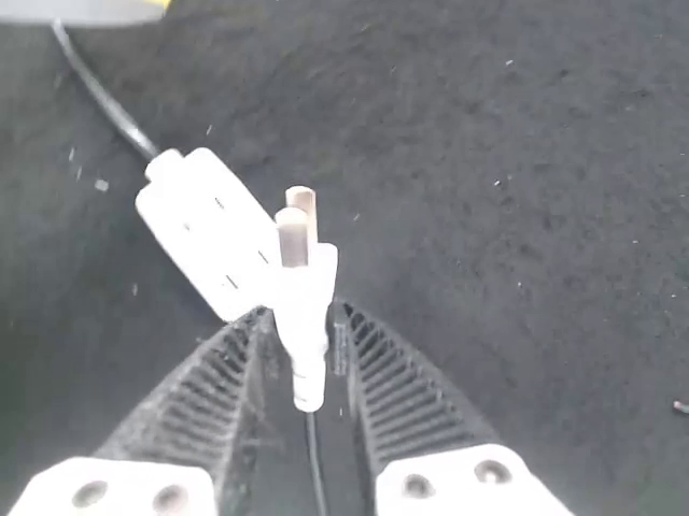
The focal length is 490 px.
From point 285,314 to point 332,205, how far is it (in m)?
0.062

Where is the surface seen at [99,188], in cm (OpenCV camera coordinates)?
(-8.0, -2.1, 16.5)

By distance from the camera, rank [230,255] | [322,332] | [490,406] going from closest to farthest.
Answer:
1. [322,332]
2. [230,255]
3. [490,406]

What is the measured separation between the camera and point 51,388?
15.9 cm

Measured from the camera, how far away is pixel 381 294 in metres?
0.172

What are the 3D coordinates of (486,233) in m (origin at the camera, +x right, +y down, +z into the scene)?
(0.054, -0.006, 0.177)

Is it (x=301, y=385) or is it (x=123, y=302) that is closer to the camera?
(x=301, y=385)

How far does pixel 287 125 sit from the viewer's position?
17.2 cm

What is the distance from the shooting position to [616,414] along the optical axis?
178mm

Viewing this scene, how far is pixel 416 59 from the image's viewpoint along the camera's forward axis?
0.177 metres

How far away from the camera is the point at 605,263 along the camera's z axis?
0.595ft

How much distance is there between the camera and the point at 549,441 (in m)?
0.174

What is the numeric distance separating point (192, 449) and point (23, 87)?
5.65 inches

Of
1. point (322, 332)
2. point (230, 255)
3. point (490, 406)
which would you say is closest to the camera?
point (322, 332)

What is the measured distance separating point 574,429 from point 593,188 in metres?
0.088

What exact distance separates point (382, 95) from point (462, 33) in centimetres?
3.8

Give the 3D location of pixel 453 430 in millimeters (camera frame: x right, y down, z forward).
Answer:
(20, 31, 85)

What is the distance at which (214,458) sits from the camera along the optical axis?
8.1cm

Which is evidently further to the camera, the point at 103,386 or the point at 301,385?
the point at 103,386

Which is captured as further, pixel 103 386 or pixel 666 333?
pixel 666 333

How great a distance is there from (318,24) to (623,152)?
0.402ft

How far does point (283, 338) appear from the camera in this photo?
0.399 feet

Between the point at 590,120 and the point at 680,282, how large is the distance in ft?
0.228
